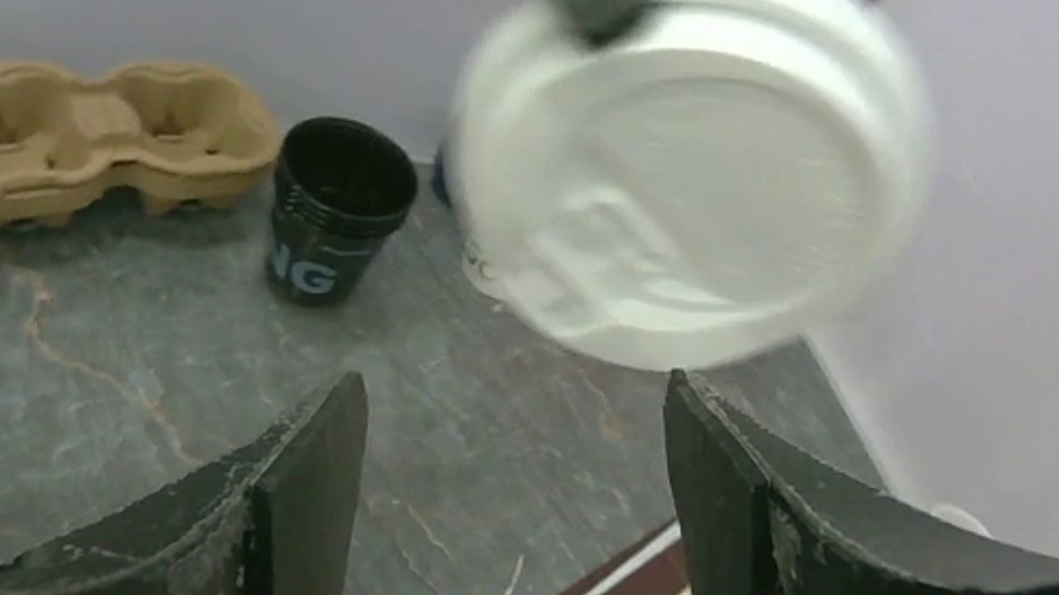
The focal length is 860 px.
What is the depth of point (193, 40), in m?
0.662
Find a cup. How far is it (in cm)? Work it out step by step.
Location: (344, 180)
Edges: (304, 304), (363, 126)
Apparent size = sqrt((363 - 304)^2 + (304 - 126)^2) = 188 px
True size ≈ 12.5 cm
Distance = focal length * true size / apparent size = 860 * 12.5 / 188 = 57.2 cm
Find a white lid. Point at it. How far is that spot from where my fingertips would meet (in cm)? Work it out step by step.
Where the fingertips would meet: at (516, 399), depth ≈ 14.9 cm
White lid: at (685, 191), depth ≈ 15.5 cm
Forward = object depth - fingertip depth = 15.5 - 14.9 = 0.6 cm
Right of the fingertips ≈ 3.1 cm
Down from the fingertips ≈ -3.7 cm
Straight-line distance = sqrt(forward^2 + right^2 + down^2) = sqrt(0.6^2 + 3.1^2 + (-3.7)^2) = 4.9 cm
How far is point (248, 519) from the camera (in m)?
0.089
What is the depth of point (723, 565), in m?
0.110
